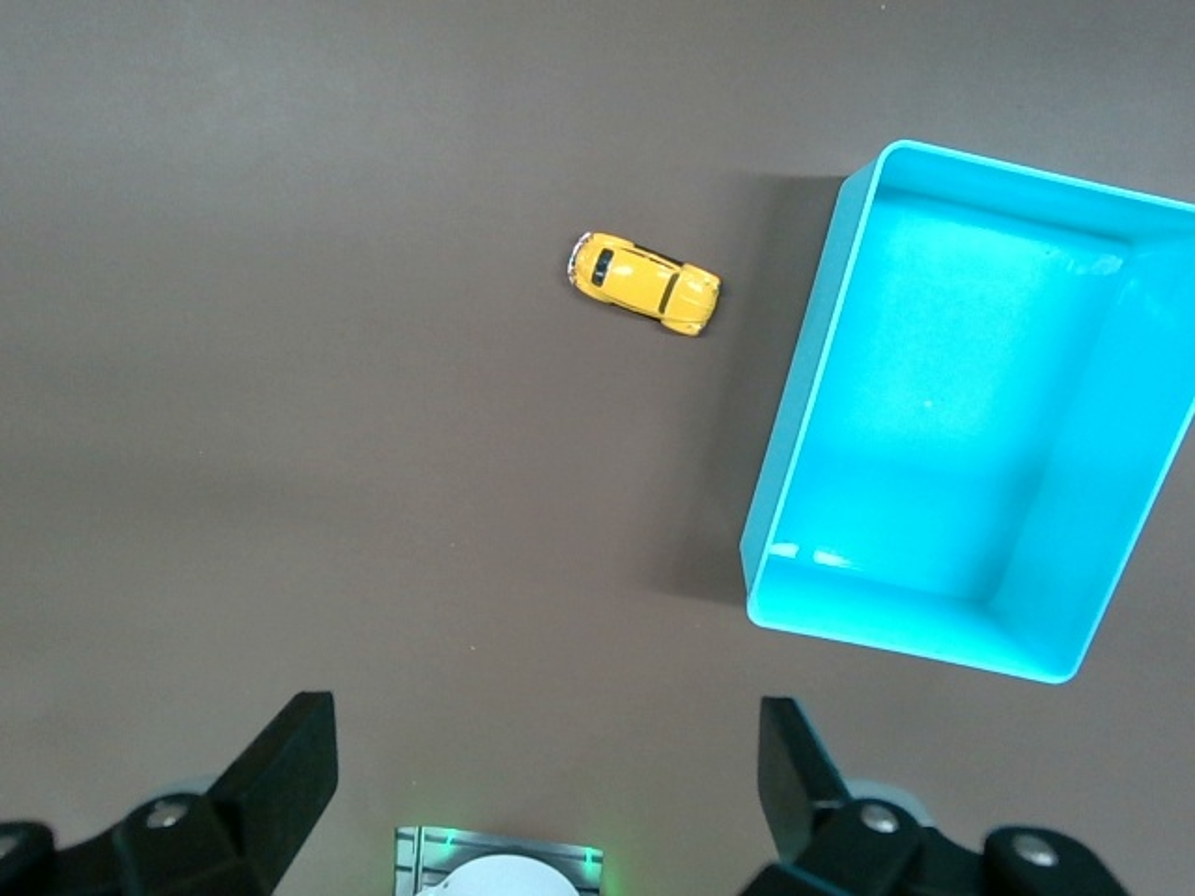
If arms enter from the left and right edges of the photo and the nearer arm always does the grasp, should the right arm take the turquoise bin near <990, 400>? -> yes
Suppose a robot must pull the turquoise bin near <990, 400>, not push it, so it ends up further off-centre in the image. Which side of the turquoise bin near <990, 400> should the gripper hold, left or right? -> right
